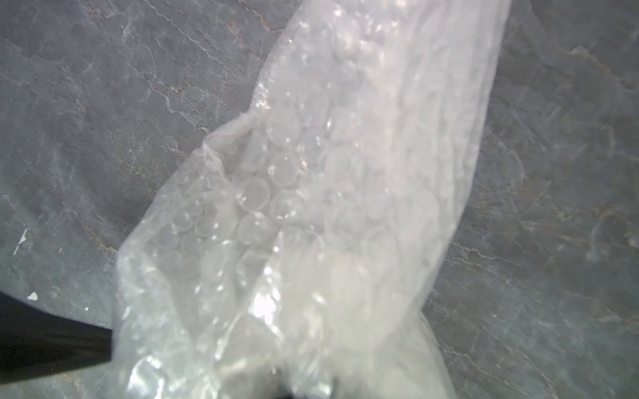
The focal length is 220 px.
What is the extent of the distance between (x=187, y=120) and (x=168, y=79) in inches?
1.19

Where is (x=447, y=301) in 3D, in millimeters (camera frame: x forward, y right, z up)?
(132, 79, -57)

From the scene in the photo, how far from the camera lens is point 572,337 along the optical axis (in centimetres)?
12.2

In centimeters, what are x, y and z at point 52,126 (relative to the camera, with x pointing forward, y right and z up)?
(17.6, -20.6, 5.3)

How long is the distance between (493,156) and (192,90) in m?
0.19

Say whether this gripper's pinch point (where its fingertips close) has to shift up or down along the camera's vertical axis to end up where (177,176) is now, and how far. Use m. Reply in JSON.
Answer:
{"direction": "up", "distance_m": 0.066}

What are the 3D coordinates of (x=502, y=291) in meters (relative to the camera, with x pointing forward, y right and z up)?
(0.127, 0.108, -0.049)

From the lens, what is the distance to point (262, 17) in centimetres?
14.3

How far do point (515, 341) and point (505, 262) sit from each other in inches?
1.68

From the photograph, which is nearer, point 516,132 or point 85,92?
point 516,132

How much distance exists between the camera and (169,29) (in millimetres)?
155

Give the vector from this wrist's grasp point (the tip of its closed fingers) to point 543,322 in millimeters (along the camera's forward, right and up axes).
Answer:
(29, 128, -13)

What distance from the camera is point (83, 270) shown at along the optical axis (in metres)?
0.18

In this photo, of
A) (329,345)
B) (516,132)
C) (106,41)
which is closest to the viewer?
(329,345)

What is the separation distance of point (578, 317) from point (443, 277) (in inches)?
2.75

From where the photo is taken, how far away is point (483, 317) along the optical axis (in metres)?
0.13

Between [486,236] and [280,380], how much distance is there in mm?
127

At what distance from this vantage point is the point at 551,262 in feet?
0.40

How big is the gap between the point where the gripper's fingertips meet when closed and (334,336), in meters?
0.01

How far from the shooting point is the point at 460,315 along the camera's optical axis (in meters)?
0.13

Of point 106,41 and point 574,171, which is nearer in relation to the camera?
point 574,171

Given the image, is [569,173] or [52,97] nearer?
[569,173]

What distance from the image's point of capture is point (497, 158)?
12.4cm

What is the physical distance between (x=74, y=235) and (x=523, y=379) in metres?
0.32

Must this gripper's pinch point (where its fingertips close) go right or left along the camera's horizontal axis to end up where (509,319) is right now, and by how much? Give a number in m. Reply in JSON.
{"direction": "right", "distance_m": 0.111}

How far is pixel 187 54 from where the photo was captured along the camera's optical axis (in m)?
0.15

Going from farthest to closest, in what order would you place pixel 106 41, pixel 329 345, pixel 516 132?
pixel 106 41, pixel 516 132, pixel 329 345
